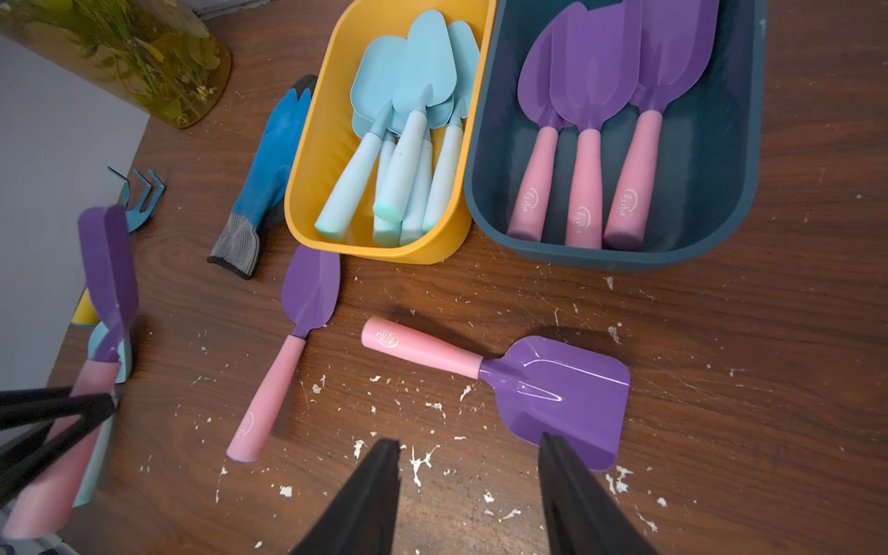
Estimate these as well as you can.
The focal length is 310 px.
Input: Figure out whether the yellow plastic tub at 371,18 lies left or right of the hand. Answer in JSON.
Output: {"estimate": "left"}
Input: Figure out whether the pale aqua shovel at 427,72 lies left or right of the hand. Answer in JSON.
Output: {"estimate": "left"}
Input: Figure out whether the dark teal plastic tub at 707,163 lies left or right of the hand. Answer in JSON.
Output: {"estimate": "right"}
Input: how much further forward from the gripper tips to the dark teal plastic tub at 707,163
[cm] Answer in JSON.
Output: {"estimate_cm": 17.0}
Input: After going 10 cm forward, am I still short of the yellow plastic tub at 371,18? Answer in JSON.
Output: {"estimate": true}
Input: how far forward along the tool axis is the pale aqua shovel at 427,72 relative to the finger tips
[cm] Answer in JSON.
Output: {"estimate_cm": 28.0}
